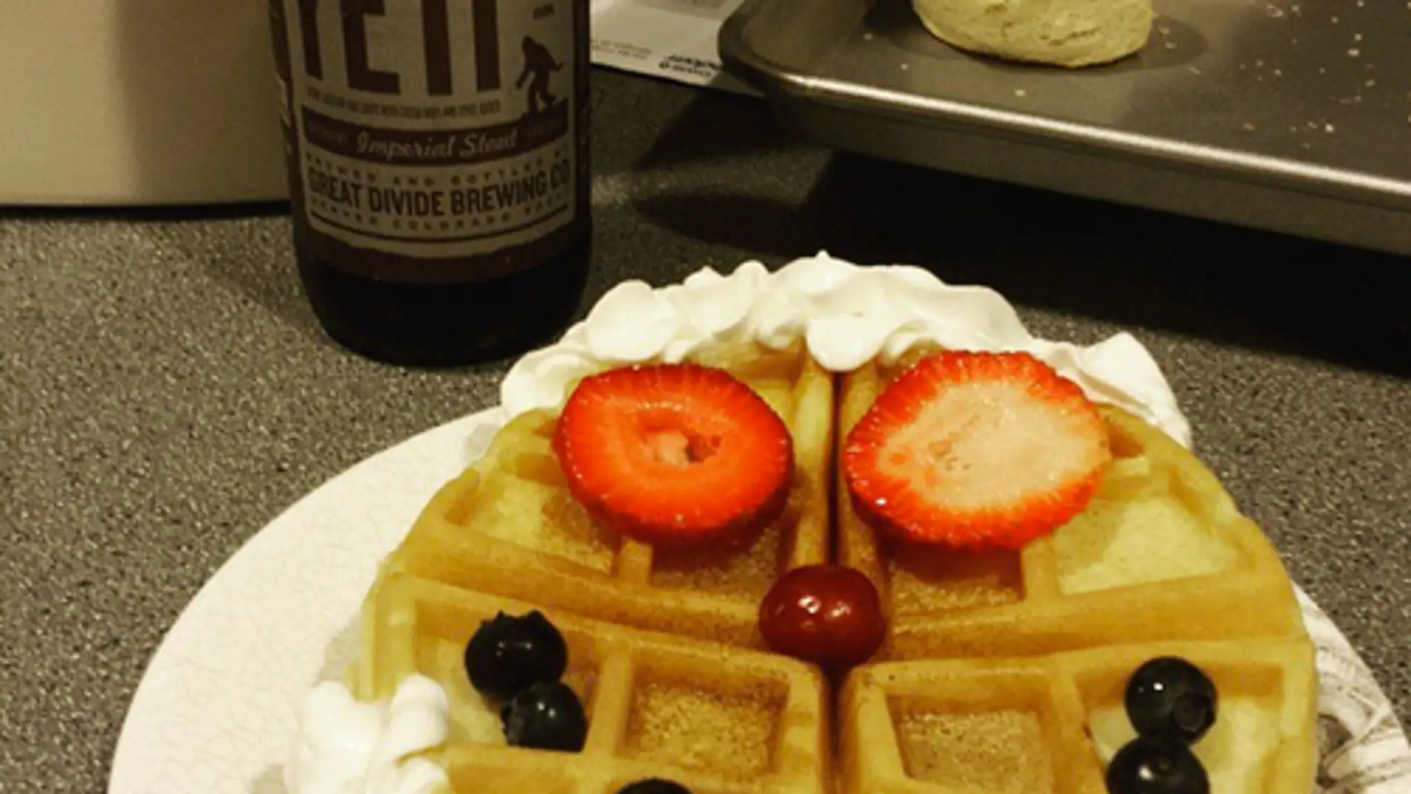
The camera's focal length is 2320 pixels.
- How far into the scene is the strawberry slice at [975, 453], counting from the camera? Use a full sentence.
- The strawberry slice at [975, 453] sits 42.7 cm from the camera.
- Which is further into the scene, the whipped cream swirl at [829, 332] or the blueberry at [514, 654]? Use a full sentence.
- Of the whipped cream swirl at [829, 332] and the blueberry at [514, 654], the camera is farther from the whipped cream swirl.
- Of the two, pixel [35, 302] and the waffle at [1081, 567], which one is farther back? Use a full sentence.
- Given pixel [35, 302] and the waffle at [1081, 567], the farther one from the lens is pixel [35, 302].
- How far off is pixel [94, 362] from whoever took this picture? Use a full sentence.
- From the viewpoint of this photo, pixel [94, 362] is 56.9 cm away.
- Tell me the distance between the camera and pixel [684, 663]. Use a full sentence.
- From the lens, pixel [684, 663] is about 40.0 cm away.
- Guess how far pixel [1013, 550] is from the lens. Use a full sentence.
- The picture puts pixel [1013, 550] at a depth of 42.3 cm.
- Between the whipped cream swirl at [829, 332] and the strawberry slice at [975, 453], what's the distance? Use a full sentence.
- Measured in 3D, the distance from the whipped cream swirl at [829, 332] to the strawberry slice at [975, 453] is 5.0 cm.
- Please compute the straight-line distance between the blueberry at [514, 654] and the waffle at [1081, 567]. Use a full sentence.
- The vector from the blueberry at [514, 654] to the waffle at [1081, 567] has a length of 10.9 cm.
